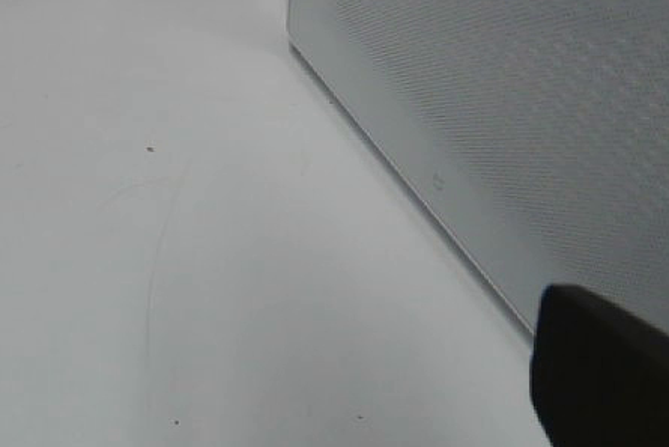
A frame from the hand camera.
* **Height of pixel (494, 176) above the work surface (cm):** 7.0
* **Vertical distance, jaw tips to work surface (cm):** 24.2
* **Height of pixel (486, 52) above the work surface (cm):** 12.8
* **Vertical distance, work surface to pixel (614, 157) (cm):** 13.2
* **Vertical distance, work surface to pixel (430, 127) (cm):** 5.8
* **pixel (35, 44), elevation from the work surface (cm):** 0.0
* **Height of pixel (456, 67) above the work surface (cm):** 10.7
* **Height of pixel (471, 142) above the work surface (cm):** 7.6
